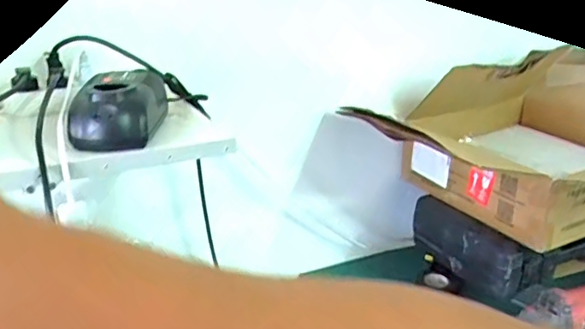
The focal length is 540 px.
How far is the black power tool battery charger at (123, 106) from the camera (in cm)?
62.9
